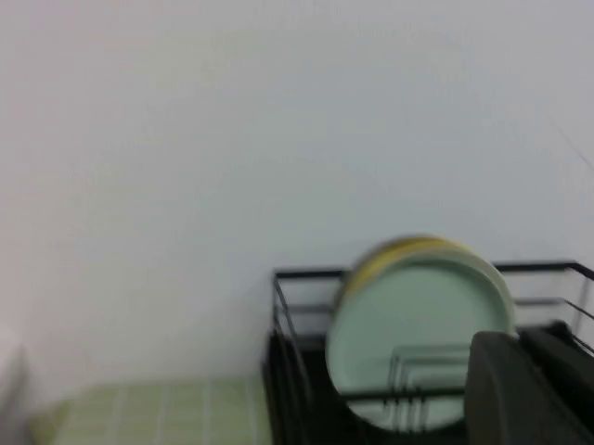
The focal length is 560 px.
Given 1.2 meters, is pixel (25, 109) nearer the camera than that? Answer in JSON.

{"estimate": true}

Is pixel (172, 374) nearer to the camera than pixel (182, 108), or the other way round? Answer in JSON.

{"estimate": "pixel (182, 108)"}

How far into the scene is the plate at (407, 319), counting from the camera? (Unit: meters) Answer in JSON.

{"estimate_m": 0.612}

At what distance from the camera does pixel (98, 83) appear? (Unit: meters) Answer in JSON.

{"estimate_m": 0.603}

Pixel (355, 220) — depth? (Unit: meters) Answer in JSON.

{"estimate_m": 0.690}

